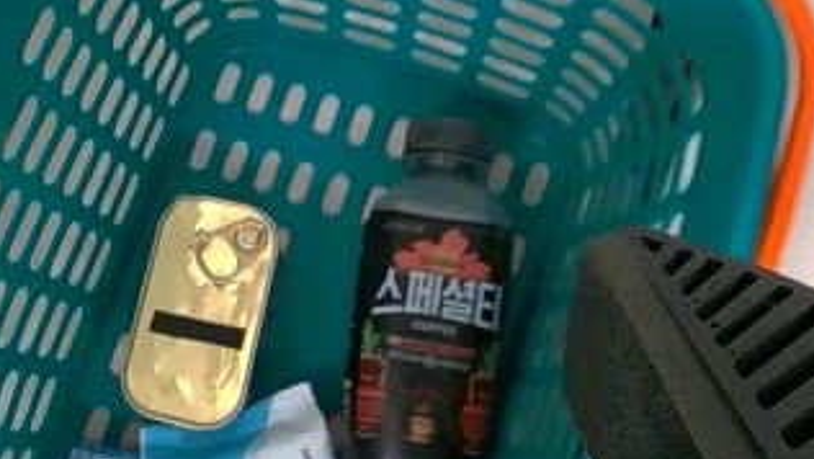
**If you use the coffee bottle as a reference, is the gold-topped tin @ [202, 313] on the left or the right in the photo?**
left

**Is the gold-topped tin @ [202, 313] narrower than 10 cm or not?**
Yes.

